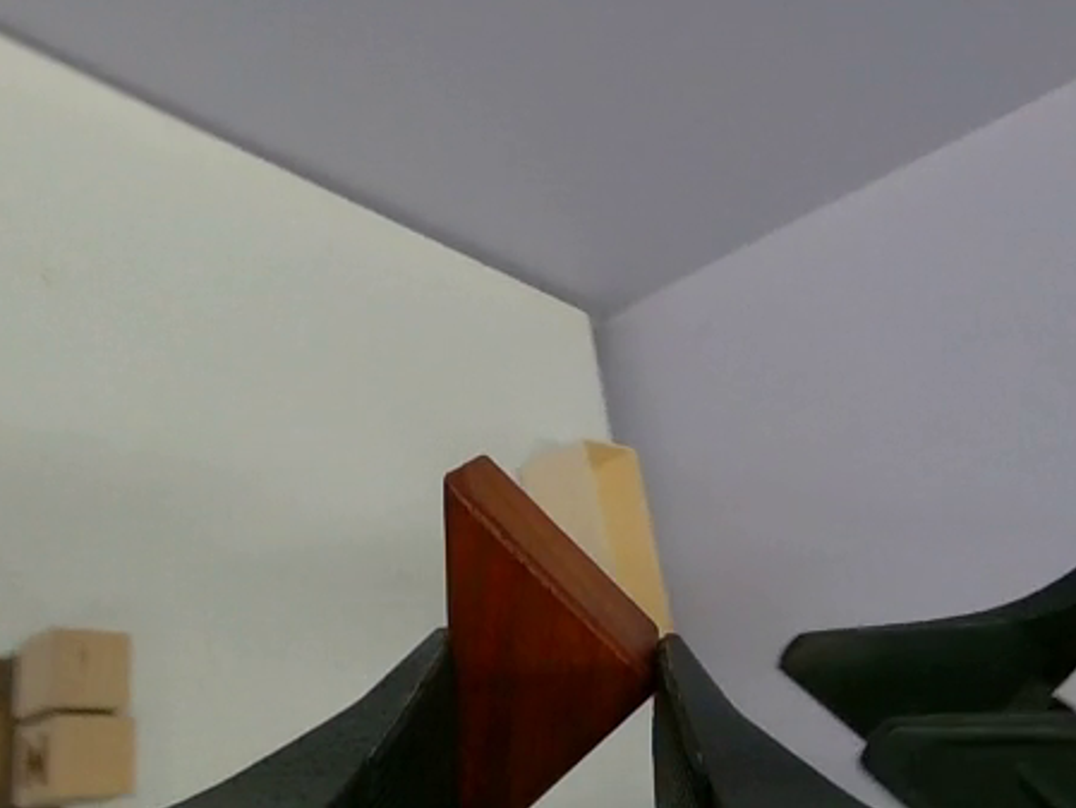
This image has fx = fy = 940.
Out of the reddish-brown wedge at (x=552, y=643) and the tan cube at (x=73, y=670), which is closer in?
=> The reddish-brown wedge is closest.
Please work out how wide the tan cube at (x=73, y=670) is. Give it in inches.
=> Roughly 1.6in.
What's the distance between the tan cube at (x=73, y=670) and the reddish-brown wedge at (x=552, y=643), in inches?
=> They're about 11.2in apart.
